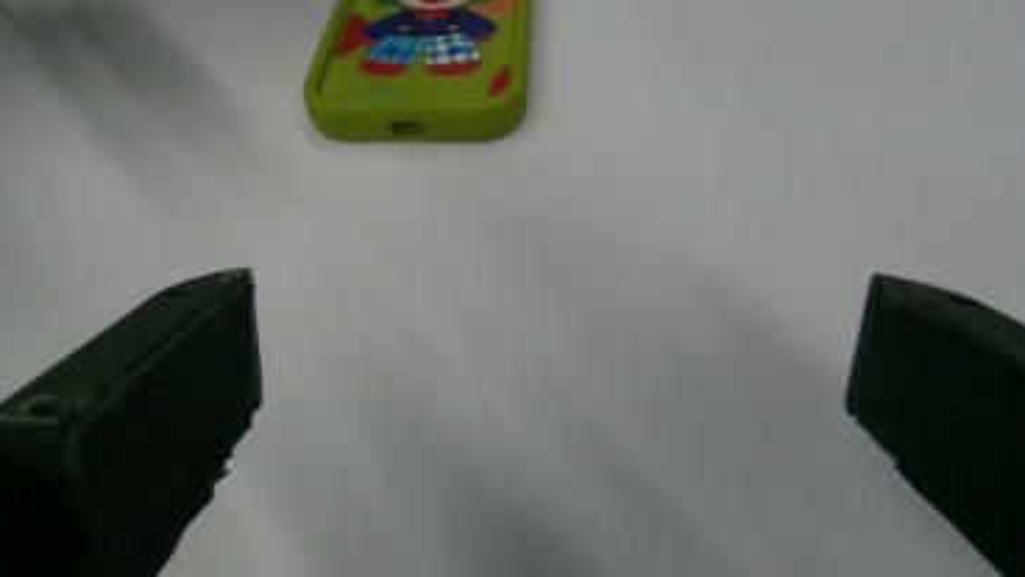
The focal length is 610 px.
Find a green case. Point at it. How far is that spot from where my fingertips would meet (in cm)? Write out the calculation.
Where the fingertips would meet: at (540, 289), depth ≈ 11.2 cm
Green case: at (421, 65), depth ≈ 20.8 cm
Ahead = object depth - fingertip depth = 20.8 - 11.2 = 9.6 cm
Right of the fingertips ≈ -3.3 cm
Down from the fingertips ≈ -7.0 cm
Straight-line distance = √(ahead² + right² + down²) = √(9.6² + (-3.3)² + (-7.0)²) = 12.3 cm
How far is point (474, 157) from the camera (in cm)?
19.6
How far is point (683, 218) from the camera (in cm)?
17.6
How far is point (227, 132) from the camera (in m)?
0.21
